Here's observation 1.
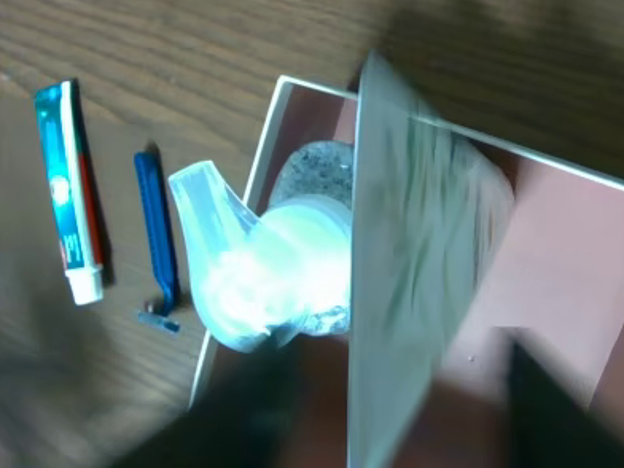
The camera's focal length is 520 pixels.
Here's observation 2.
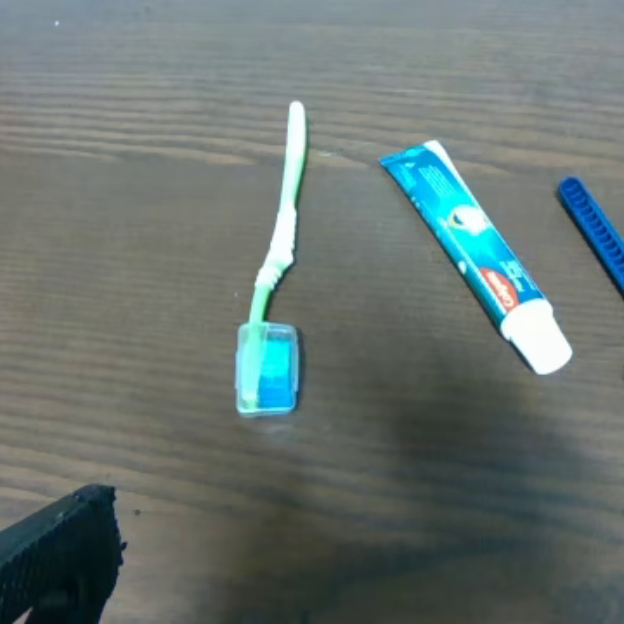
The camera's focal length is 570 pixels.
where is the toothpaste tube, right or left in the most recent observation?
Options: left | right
right
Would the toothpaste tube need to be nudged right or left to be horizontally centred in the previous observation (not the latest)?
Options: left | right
right
